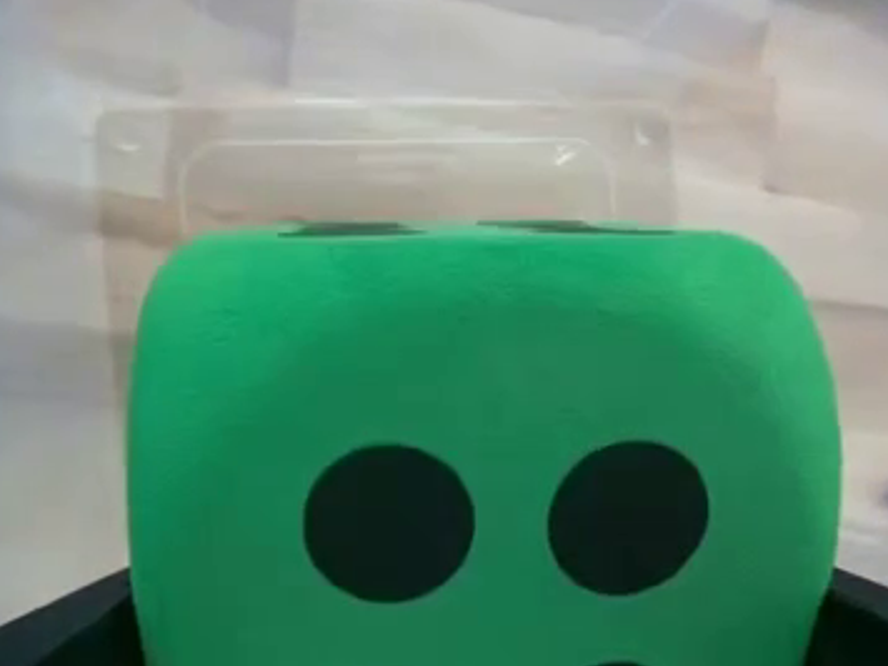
Operator: I'm trying to aim at the green die at pixel (479, 534) — tell me the sideways and up/down shift. Measure in m. No need to be exact. Return JSON. Positive means right and up.
Robot: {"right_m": 0.00, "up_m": 0.02}
Operator: How far is the green die at pixel (479, 534) from where the picture was taken, in m? No need to be exact. Return JSON.
Robot: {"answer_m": 0.08}
